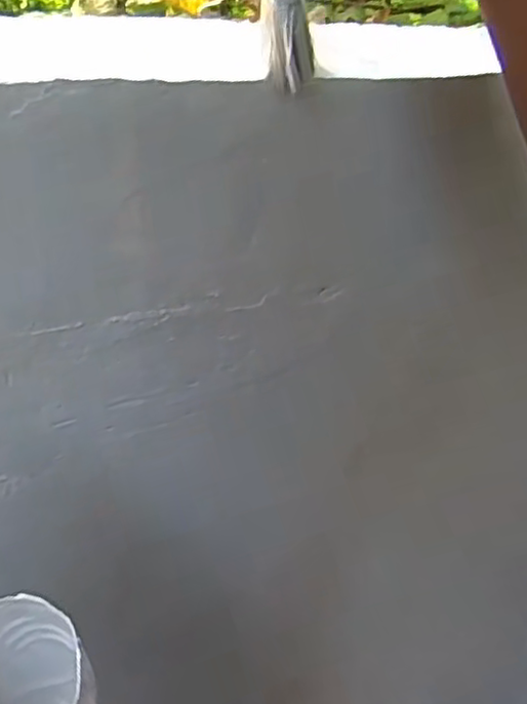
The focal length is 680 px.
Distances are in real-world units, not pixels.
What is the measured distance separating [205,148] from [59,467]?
0.780 feet

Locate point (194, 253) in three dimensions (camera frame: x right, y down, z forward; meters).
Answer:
(-0.043, -0.061, 0.394)

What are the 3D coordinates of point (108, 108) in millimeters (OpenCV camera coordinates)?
(-76, -119, 309)

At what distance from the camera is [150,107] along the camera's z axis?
0.321 meters

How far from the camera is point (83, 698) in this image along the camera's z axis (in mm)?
289

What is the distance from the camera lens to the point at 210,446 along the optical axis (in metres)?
0.527

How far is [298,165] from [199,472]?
0.873ft

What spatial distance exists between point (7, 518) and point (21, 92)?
29.4 centimetres

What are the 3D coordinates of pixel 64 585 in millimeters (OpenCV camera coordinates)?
(-162, 179, 553)

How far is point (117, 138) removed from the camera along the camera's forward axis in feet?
1.049

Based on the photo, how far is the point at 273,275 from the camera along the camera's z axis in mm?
431

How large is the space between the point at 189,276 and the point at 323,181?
98 mm

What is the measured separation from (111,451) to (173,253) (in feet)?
0.529

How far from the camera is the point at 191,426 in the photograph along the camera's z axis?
498 millimetres

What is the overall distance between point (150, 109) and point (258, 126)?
64 millimetres

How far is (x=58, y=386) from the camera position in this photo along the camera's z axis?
1.336 ft

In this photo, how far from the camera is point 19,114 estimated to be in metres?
0.293

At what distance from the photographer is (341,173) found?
15.81 inches
